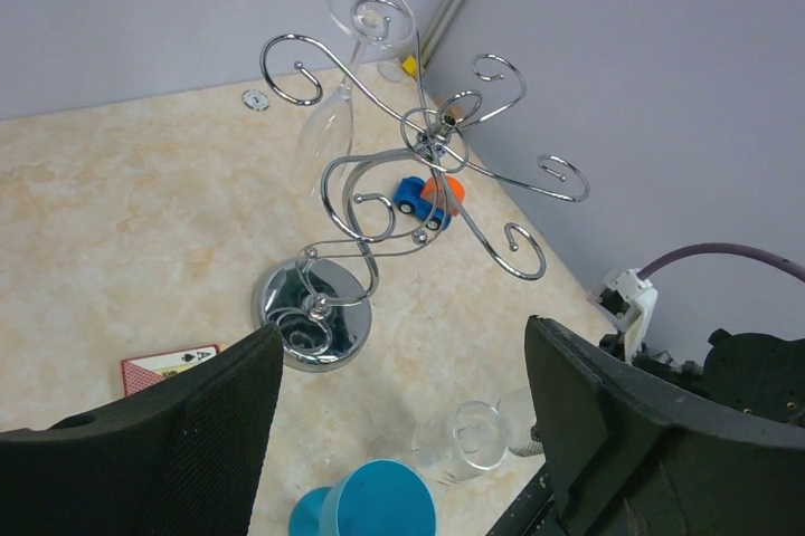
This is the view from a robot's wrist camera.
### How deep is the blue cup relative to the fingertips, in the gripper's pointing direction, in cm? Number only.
2.7

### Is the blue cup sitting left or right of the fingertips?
left

